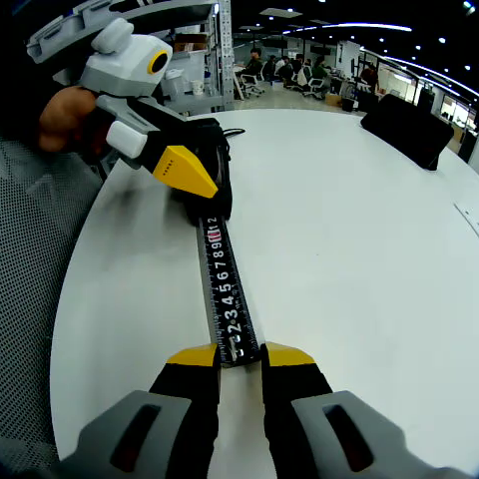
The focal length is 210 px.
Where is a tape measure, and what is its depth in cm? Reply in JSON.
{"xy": [234, 334], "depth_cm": 11.9}
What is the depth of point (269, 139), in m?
0.329
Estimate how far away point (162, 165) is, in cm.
13.8
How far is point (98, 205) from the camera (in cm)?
23.6
